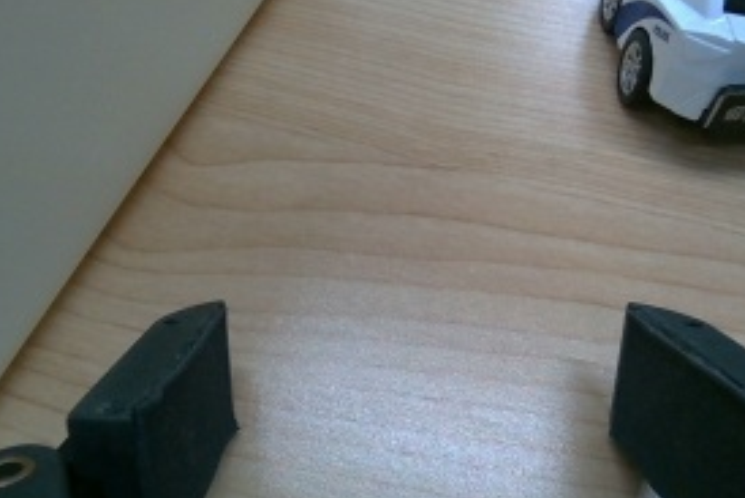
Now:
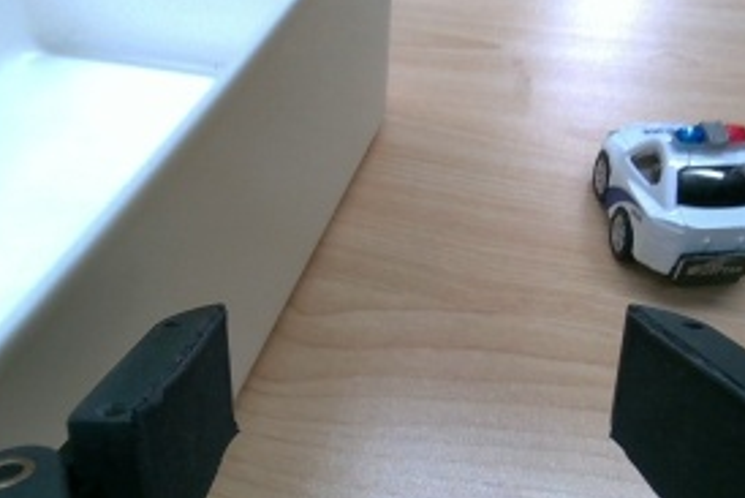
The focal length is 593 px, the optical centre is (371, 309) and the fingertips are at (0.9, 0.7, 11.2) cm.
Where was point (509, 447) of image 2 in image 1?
[461, 349]
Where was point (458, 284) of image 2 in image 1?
[406, 130]
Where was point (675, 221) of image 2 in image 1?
[719, 35]
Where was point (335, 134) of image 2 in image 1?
out of view
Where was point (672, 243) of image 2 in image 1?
[711, 69]
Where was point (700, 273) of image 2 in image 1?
[742, 118]
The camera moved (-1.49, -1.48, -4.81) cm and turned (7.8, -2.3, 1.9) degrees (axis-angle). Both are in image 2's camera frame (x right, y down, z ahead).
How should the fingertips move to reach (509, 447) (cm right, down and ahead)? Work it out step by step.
In image 1: (461, 349)
Lens distortion: small
Corrected for the turn = (461, 349) rotated by (-7.8, 2.3, -1.9) degrees = (490, 428)
Parallax in x = 490 - 509 = -19 px
Pixels from centre = 490 - 371 = 119 px
Depth = (focal length * move right - pixels from centre * move ahead) / parallax = (593 * (-1.49) - 119 * (-4.81)) / (-19) = (-883.57 - (-572.39)) / (-19) = -311.18 / (-19) = 16.4 cm
Right of the camera = (x - centre x) * depth / focal length = (509 - 371) * 16.4 / 593 = 3.8 cm
Down from the camera = (y - centre y) * depth / focal length = (447 - 309) * 16.4 / 593 = 3.8 cm
From the fingertips = (right, down, depth) - fingertips = (3.8, 3.8, 16.4) - (0.9, 0.7, 11.2) = (2.9, 3.1, 5.2) cm
Between the fingers? no
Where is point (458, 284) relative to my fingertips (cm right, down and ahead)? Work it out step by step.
In image 1: (406, 130)
Lens distortion: small
Corrected for the turn = (406, 130) rotated by (-7.8, 2.3, -1.9) degrees = (424, 213)
Parallax in y = 213 - 284 = -71 px
Pixels from centre = 213 - 309 = -96 px
Depth = (focal length * move down - pixels from centre * move ahead) / parallax = (593 * (-1.48) - (-96) * (-4.81)) / (-71) = (-877.64 - 461.76) / (-71) = -1339.4 / (-71) = 18.9 cm
Right of the camera = (x - centre x) * depth / focal length = (458 - 371) * 18.9 / 593 = 2.8 cm
Down from the camera = (y - centre y) * depth / focal length = (284 - 309) * 18.9 / 593 = -0.8 cm
From the fingertips = (right, down, depth) - fingertips = (2.8, -0.8, 18.9) - (0.9, 0.7, 11.2) = (1.9, -1.5, 7.7) cm
Between the fingers? no
